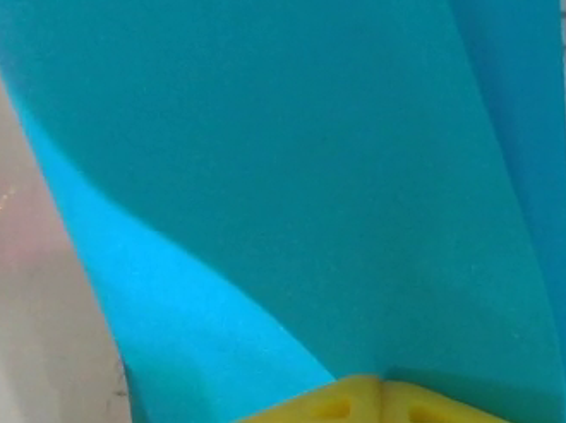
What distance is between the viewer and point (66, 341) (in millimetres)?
172

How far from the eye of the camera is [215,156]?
0.113 m

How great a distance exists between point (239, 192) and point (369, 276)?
2.8 centimetres

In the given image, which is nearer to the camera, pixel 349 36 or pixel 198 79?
pixel 349 36

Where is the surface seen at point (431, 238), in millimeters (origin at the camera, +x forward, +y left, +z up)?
(84, -19, -3)

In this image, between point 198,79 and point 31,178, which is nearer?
point 198,79

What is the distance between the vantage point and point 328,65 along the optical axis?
0.091 metres

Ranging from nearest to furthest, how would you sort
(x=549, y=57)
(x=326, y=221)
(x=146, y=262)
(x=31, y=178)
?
(x=549, y=57) → (x=326, y=221) → (x=146, y=262) → (x=31, y=178)

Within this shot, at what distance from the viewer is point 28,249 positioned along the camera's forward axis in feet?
0.598

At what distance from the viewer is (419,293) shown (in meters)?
0.087

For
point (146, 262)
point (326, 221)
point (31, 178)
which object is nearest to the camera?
point (326, 221)

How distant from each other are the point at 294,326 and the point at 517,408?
0.038m

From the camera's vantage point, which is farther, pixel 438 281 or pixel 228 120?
pixel 228 120

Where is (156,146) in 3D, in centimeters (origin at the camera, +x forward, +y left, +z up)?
(12.3, 2.2, 1.2)

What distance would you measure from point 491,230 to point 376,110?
22mm

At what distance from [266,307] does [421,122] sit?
0.143ft

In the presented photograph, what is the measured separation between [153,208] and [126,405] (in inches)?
1.97

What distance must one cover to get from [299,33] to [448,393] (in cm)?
5.3

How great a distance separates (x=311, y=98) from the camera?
94mm

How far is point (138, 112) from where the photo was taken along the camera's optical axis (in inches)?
4.87

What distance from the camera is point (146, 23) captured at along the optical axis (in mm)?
116

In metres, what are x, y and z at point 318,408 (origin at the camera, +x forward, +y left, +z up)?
(0.083, -0.004, -0.023)

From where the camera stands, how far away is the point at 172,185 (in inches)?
4.83
